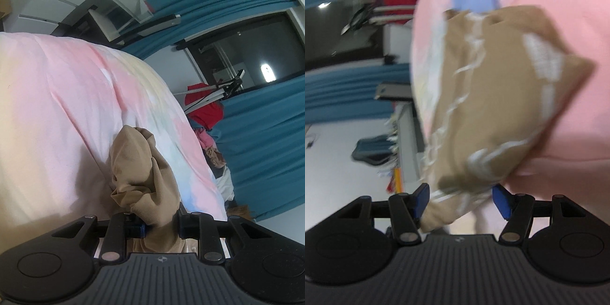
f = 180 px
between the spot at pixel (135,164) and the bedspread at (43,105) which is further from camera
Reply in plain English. The bedspread at (43,105), I'd say.
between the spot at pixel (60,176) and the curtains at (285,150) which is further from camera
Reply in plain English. The curtains at (285,150), I'd say.
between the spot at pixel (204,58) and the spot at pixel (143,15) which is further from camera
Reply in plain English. The spot at pixel (204,58), I'd say.
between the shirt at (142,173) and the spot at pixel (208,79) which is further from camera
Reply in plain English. The spot at pixel (208,79), I'd say.
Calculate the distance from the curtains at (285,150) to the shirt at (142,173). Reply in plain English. They're about 2.04 m apart.
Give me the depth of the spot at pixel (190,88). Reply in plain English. Its depth is about 1.45 m.
